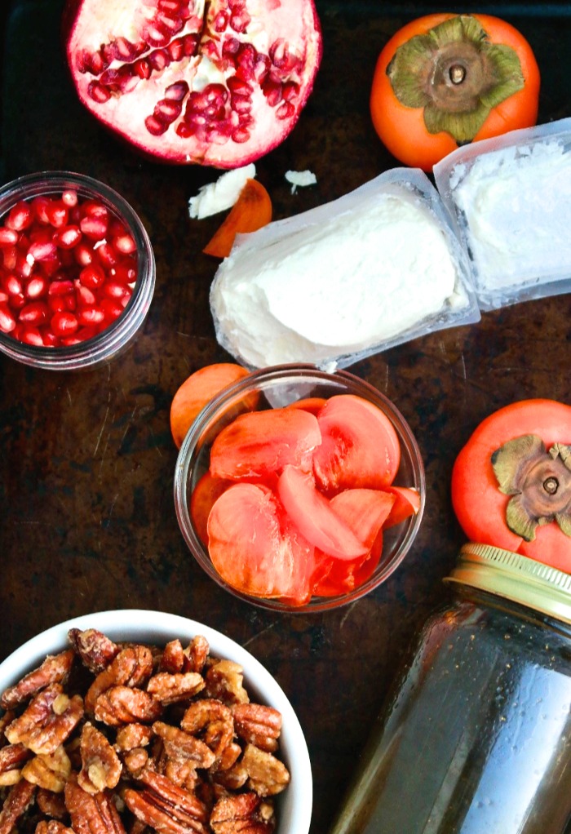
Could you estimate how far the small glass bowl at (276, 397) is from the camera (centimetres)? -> 60.8 centimetres.
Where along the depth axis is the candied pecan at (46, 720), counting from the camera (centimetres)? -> 53.0 centimetres.
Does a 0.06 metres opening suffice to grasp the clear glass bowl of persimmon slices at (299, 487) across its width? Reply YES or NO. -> NO.
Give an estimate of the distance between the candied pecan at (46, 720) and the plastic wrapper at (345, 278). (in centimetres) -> 22.0 centimetres.
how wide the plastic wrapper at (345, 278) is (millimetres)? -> 67 millimetres.
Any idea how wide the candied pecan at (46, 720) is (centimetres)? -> 2.0 centimetres.
